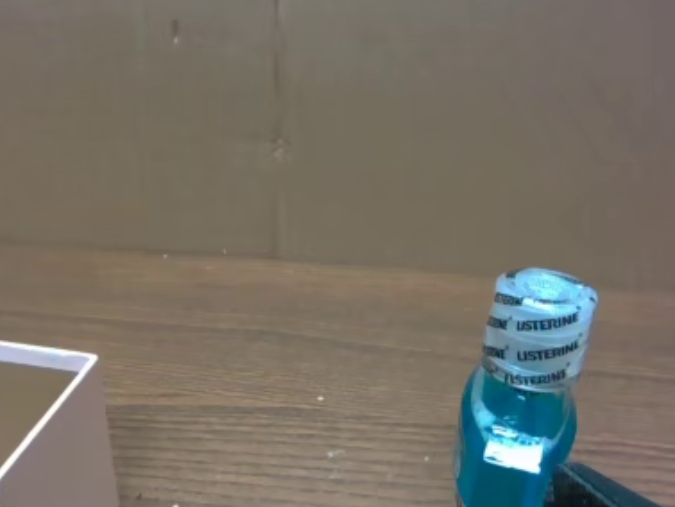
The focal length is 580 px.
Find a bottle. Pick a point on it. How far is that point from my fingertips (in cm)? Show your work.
Where the fingertips would meet: pixel (256, 496), depth ≈ 9.5 cm
Bottle: pixel (516, 416), depth ≈ 19.6 cm
Ahead = object depth − fingertip depth = 19.6 − 9.5 = 10.1 cm
Right of the fingertips ≈ 8.8 cm
Down from the fingertips ≈ 1.1 cm
Distance = √(ahead² + right² + down²) = √(10.1² + 8.8² + 1.1²) = 13.4 cm
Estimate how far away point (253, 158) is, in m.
0.598
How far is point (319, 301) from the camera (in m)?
0.557
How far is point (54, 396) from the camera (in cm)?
30.3
